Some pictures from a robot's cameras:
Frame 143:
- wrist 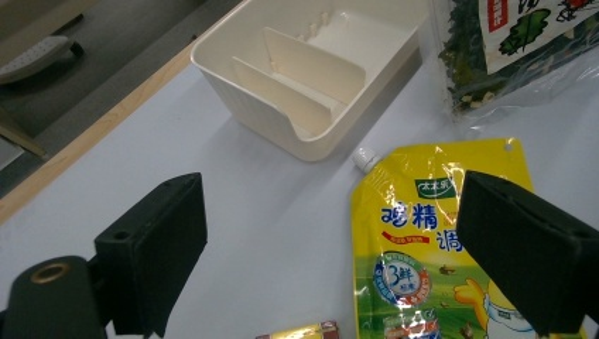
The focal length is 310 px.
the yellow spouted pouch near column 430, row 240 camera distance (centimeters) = 24.1
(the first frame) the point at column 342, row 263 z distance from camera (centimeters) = 25.2
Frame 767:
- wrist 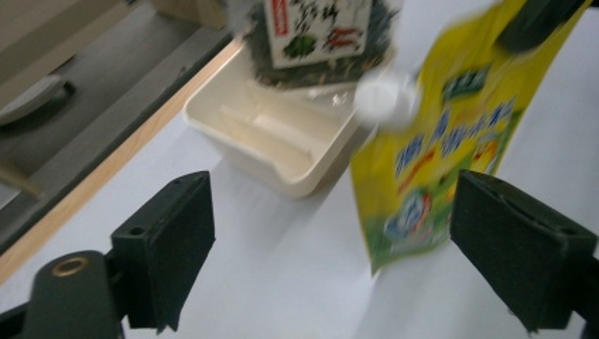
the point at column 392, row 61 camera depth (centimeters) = 36.1
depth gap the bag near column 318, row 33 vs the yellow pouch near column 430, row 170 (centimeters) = 12.5
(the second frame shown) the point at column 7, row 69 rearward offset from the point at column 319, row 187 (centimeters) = 69.0
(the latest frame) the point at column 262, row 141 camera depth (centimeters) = 33.2
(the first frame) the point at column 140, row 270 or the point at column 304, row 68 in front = point at column 140, row 270
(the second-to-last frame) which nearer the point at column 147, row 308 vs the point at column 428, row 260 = point at column 147, row 308
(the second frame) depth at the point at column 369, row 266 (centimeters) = 28.3
